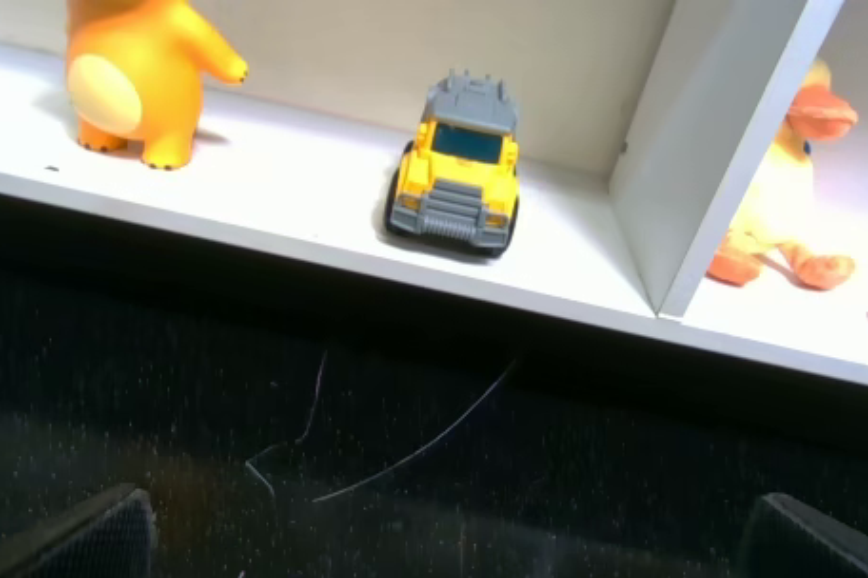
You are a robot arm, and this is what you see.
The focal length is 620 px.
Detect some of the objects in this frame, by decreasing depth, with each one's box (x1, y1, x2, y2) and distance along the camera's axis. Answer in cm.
yellow duck plush toy: [708, 61, 857, 289], 33.5 cm
orange dinosaur figurine: [67, 0, 249, 169], 28.7 cm
yellow toy truck: [385, 72, 520, 257], 27.0 cm

